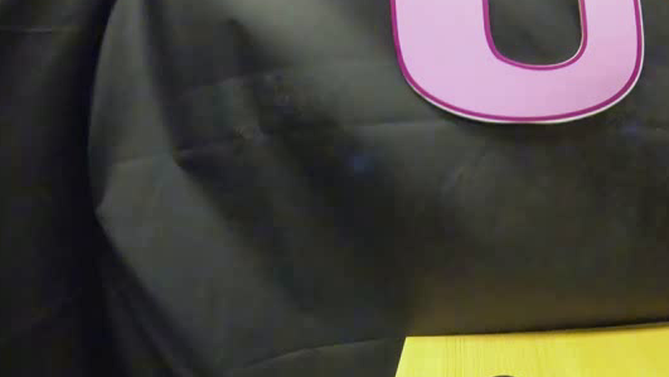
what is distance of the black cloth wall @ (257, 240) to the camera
Close to 55.7 centimeters.
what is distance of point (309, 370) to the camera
Close to 59.0 centimeters.
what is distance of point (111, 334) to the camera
Close to 53.1 centimeters.
